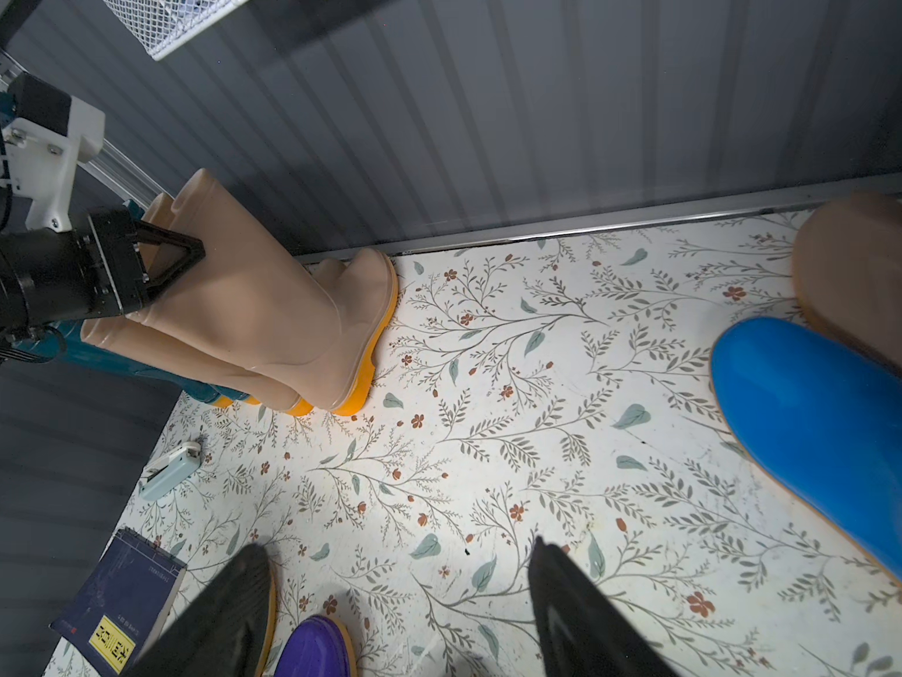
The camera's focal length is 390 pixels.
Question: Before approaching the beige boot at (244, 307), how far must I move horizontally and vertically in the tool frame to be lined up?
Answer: In the gripper's frame, pointing the fingers straight at the beige boot at (244, 307) calls for a shift of 14.7 centimeters to the left and 4.4 centimeters down.

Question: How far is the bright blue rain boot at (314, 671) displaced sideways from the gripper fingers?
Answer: Seen from the wrist camera, the bright blue rain boot at (314, 671) is offset from the fingertips by 8.0 centimeters to the left.

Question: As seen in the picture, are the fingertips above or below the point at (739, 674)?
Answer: The fingertips appear above the point at (739, 674) in the picture.

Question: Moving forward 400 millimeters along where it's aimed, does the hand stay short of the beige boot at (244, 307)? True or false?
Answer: False

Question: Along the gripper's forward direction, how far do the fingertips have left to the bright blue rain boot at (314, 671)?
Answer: The forward distance from the fingertips along the tool axis to the bright blue rain boot at (314, 671) is 12.6 centimeters.

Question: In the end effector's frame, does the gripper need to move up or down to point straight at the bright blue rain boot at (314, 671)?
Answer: In the end effector's frame, pointing straight at the bright blue rain boot at (314, 671) requires the gripper to move down.

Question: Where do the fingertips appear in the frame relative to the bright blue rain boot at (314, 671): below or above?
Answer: In the frame, the fingertips are above the bright blue rain boot at (314, 671).

